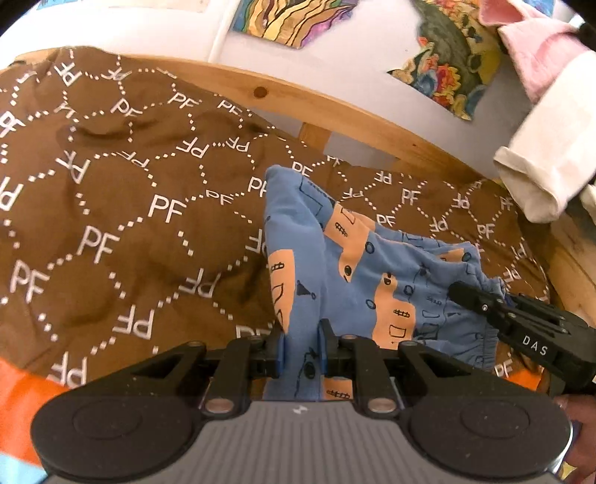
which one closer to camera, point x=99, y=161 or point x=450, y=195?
point x=99, y=161
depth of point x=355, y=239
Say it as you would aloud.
twenty-one centimetres
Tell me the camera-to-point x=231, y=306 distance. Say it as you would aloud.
twenty-four centimetres
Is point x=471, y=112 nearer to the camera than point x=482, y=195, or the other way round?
point x=482, y=195
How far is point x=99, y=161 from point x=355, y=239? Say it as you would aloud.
twenty-three centimetres
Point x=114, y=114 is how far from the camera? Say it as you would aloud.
twenty-one centimetres
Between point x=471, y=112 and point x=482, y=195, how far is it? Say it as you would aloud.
twenty-four centimetres
